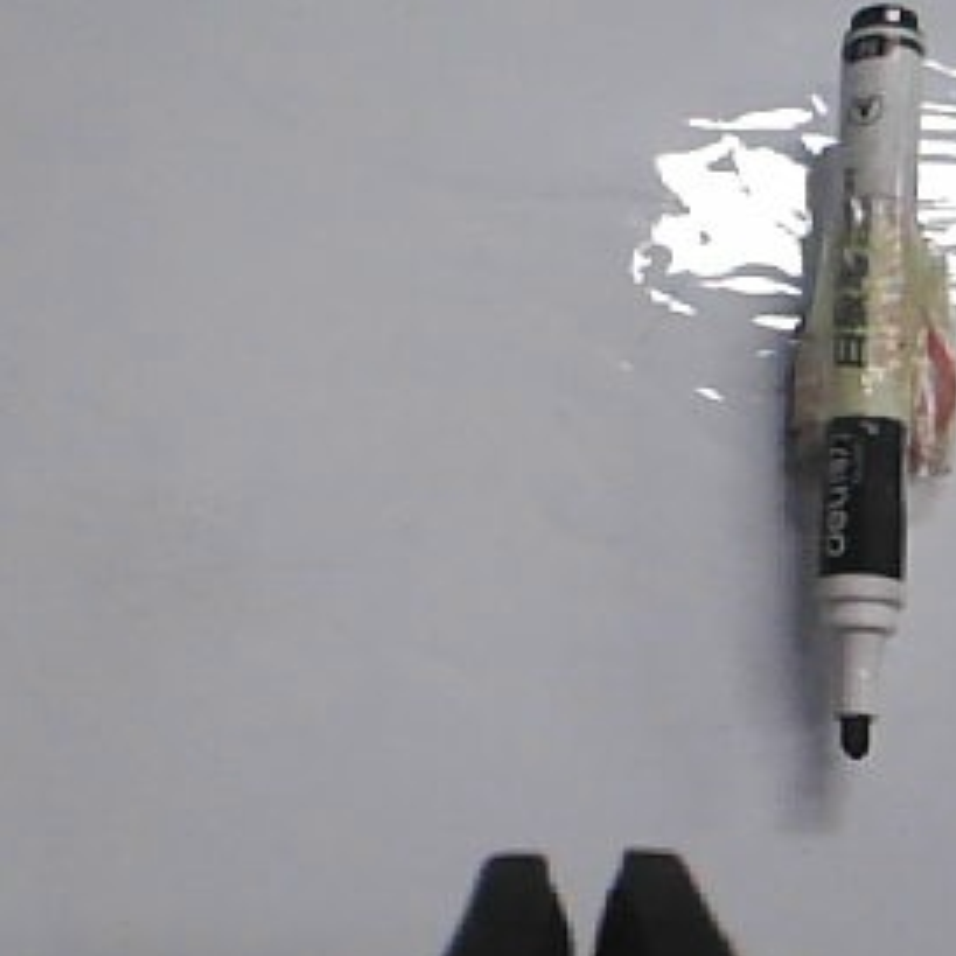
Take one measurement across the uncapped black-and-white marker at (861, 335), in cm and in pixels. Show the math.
Actual size ≈ 13.5 cm
Edges: (848, 754), (873, 5)
Size in the image = √((873 - 848)² + (754 - 5)²) = 749 px
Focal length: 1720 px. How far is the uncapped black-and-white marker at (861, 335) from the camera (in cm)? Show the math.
Depth = focal length · actual size / size in the image = 1720 · 13.5 / 749 = 31.0 cm
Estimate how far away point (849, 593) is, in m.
0.29
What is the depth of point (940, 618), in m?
0.31
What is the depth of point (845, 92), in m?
0.32
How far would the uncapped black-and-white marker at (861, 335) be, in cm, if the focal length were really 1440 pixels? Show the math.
Depth = focal length · actual size / size in the image = 1440 · 13.5 / 749 = 26.0 cm
